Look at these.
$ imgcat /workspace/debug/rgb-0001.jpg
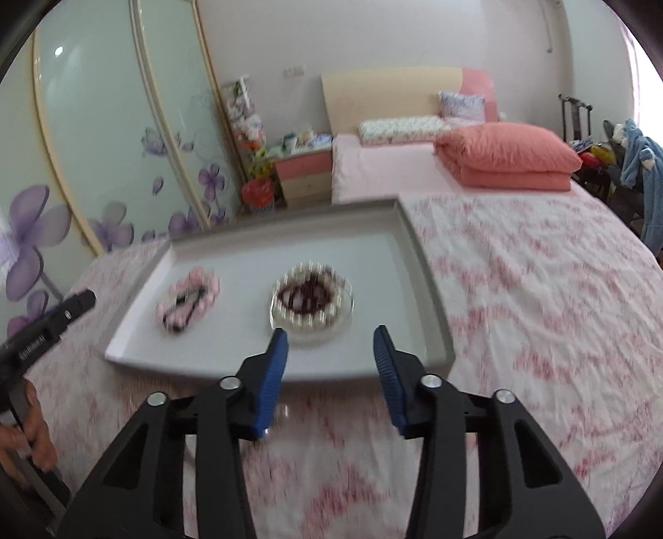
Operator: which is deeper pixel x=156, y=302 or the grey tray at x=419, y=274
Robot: Of pixel x=156, y=302 and the grey tray at x=419, y=274, the one sitting further away is pixel x=156, y=302.
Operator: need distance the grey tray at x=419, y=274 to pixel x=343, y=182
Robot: The real-world distance between the grey tray at x=419, y=274 and pixel x=343, y=182 is approximately 107.5 cm.
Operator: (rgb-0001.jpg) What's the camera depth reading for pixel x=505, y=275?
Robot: Pixel x=505, y=275 sits 20.2 cm from the camera.
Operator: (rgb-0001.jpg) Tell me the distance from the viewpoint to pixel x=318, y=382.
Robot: Pixel x=318, y=382 lies at roughly 13.6 cm from the camera.
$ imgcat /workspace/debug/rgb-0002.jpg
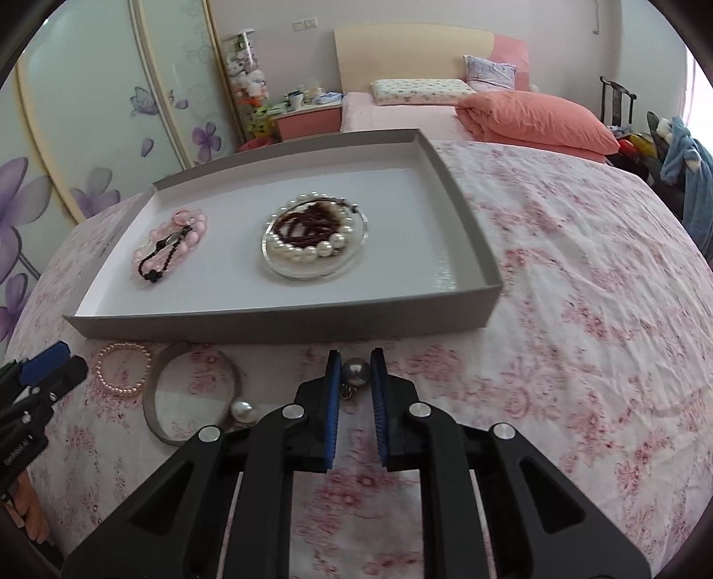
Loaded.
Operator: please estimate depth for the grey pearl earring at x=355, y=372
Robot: The grey pearl earring at x=355, y=372 sits 11.9 cm from the camera.
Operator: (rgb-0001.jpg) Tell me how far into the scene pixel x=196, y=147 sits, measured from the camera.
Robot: Measured from the camera, pixel x=196, y=147 is 146.6 cm away.
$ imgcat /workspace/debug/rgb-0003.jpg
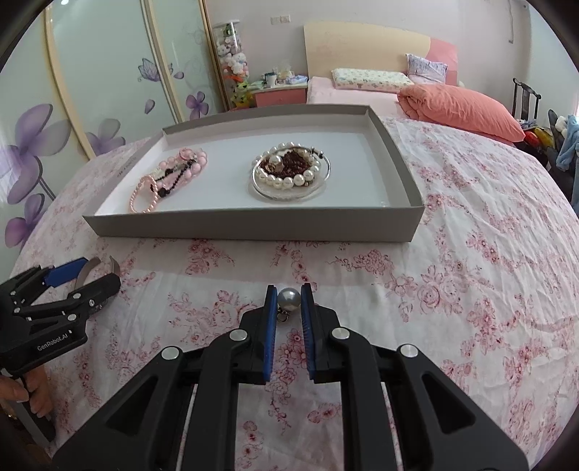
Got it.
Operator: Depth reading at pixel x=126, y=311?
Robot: The z-distance from the camera to pixel x=126, y=311 is 13.3 cm.
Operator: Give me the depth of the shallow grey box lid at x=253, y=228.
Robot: The shallow grey box lid at x=253, y=228 is at a depth of 14.9 cm.
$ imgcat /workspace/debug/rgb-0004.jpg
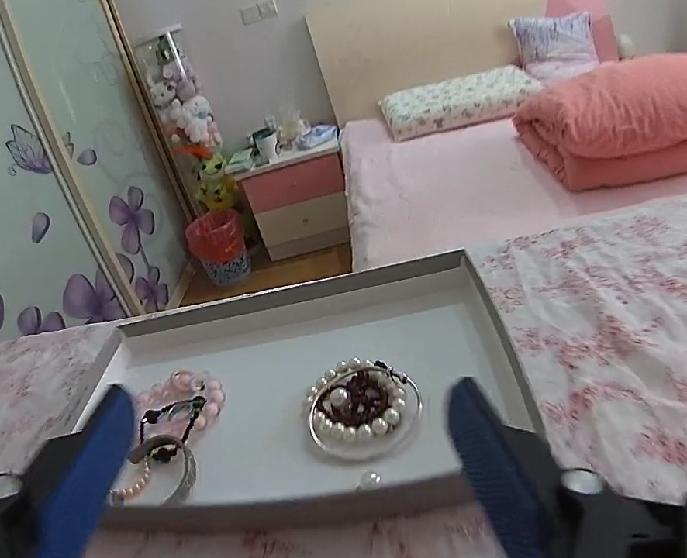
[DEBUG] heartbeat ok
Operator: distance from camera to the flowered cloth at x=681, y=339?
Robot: Measured from the camera, the flowered cloth at x=681, y=339 is 26.9 cm away.
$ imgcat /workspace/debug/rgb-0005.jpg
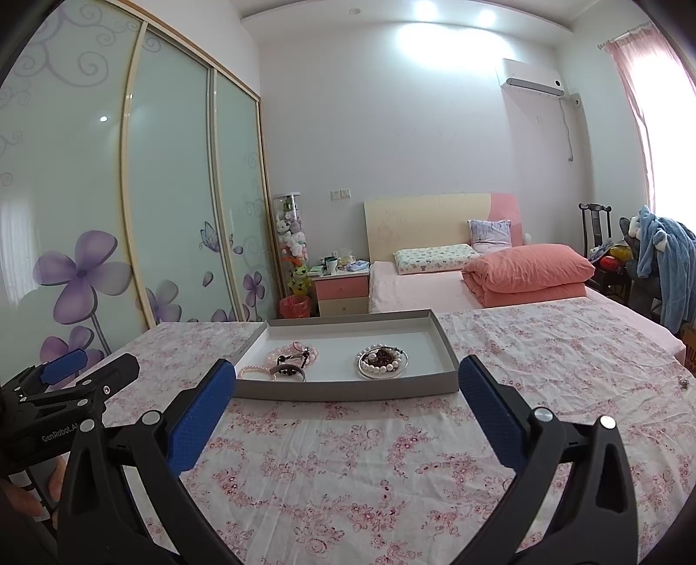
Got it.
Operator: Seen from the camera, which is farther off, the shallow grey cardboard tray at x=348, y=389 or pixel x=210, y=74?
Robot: When the shallow grey cardboard tray at x=348, y=389 and pixel x=210, y=74 are compared by camera distance, the farther is pixel x=210, y=74.
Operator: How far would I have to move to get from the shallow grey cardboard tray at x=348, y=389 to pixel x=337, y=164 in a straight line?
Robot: The distance separating the shallow grey cardboard tray at x=348, y=389 and pixel x=337, y=164 is roughly 231.9 cm.
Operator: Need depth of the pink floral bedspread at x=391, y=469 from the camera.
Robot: The distance from the camera to the pink floral bedspread at x=391, y=469 is 20.5 cm.
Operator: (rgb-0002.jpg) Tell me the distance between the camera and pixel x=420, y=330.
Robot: Along the camera's viewing axis, pixel x=420, y=330 is 12.8 cm out.
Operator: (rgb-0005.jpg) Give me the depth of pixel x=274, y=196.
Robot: The image puts pixel x=274, y=196 at a depth of 235.0 cm.
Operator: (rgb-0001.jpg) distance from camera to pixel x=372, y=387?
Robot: Seen from the camera, pixel x=372, y=387 lies at a depth of 14.3 cm.
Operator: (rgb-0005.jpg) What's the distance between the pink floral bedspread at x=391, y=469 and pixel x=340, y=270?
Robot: The 3D distance between the pink floral bedspread at x=391, y=469 and pixel x=340, y=270 comes to 208.1 cm.
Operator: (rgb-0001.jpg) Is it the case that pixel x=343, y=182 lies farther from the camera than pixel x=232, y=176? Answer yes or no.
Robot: No.
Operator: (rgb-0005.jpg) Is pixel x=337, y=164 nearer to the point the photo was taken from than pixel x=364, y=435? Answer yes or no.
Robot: No.
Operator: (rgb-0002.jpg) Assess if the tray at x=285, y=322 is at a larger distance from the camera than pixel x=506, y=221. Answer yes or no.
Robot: No.
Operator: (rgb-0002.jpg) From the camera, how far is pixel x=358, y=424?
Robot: From the lens, pixel x=358, y=424 is about 11.1 cm away.
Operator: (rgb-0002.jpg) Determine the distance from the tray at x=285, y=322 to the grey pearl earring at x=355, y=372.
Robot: Going straight from the tray at x=285, y=322 to the grey pearl earring at x=355, y=372 covers 3.8 cm.
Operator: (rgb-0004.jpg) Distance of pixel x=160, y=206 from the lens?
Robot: The distance from the camera to pixel x=160, y=206 comes out to 214.1 cm.
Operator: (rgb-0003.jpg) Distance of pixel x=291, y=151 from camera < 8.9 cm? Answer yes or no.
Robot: No.
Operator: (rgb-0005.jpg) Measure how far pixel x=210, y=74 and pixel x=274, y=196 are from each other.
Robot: The distance of pixel x=210, y=74 from pixel x=274, y=196 is about 129.1 cm.
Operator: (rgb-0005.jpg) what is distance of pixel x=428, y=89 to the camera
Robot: Pixel x=428, y=89 appears at a camera distance of 199.0 cm.
